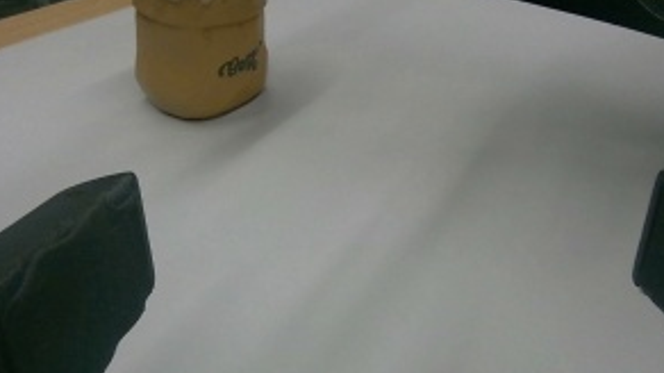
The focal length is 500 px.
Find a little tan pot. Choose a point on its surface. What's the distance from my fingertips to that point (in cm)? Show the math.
Where the fingertips would meet: pixel (381, 188), depth: about 10.8 cm
Little tan pot: pixel (198, 42), depth: about 27.9 cm
Forward = object depth - fingertip depth = 27.9 - 10.8 = 17.1 cm
Right of the fingertips: about -9.6 cm
Down from the fingertips: about -9.1 cm
Total distance = sqrt(forward^2 + right^2 + down^2) = sqrt(17.1^2 + (-9.6)^2 + (-9.1)^2) = 21.6 cm
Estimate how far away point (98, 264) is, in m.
0.07
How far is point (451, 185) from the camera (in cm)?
29.2
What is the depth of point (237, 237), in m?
0.24
